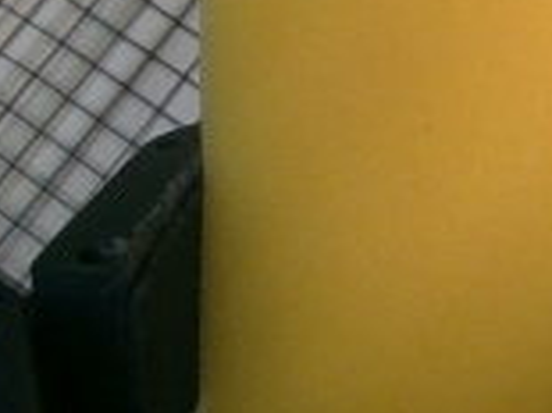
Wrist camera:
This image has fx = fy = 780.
Distance, the spot at (500, 172) to pixel (40, 80), in meters? Roughly is fine.
=> The distance is about 0.21 m.
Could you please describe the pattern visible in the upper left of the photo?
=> It is a grid of dark crossing lines over a pale background.
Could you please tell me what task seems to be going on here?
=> Unclear, perhaps handling an object
How far is pixel (379, 194) to pixel (219, 318), in meters? Roughly is fine.
=> Around 0.02 m, point to point.
If I'm looking through this camera, how far away is pixel (283, 283), in meters? Roughly is fine.
=> Approximately 0.08 m.
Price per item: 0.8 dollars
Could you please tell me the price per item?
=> The price per item is 0.8 dollars.
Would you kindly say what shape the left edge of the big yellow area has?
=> A straight, vertical line
